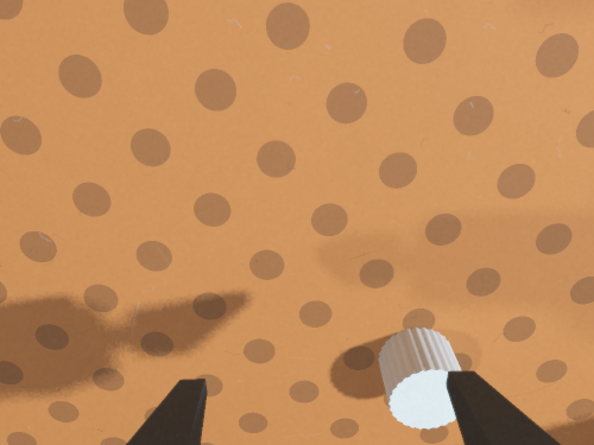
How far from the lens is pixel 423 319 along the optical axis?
21.5cm

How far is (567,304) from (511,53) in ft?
0.376

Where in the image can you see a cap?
(418, 377)

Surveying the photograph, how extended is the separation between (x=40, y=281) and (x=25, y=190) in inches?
1.64

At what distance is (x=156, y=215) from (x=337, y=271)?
77mm

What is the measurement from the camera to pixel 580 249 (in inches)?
7.87

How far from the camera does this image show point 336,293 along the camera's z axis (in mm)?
208

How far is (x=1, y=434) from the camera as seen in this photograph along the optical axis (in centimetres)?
24.2

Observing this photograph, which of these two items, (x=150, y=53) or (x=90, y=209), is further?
(x=90, y=209)

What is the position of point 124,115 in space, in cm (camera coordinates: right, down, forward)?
(-6.2, -3.8, 17.2)

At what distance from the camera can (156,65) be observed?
16.5cm

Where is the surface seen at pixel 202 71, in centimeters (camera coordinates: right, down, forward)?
(-3.3, -5.2, 16.6)

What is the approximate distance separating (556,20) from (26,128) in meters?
0.187

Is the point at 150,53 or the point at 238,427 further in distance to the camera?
the point at 238,427

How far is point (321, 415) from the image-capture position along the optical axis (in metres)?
0.240

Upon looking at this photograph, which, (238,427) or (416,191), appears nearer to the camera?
(416,191)

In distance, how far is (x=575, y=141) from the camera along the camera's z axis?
179mm

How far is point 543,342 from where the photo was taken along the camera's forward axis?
0.221 metres
